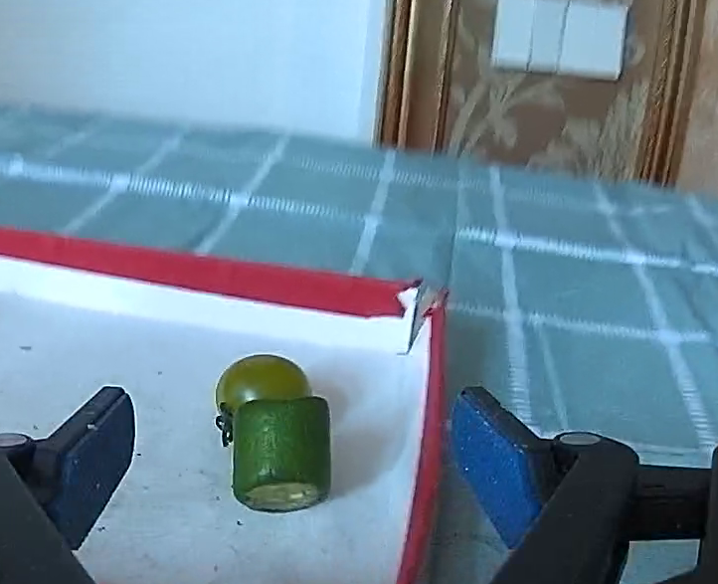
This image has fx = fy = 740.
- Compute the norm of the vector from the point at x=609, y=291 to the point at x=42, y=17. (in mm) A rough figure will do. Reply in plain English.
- Roughly 738 mm.
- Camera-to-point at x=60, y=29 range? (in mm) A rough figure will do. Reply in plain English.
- 819 mm or so.
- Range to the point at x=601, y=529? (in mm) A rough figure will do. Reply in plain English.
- Depth: 76 mm.
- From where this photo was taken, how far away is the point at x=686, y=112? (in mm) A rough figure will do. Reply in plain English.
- Depth: 929 mm.
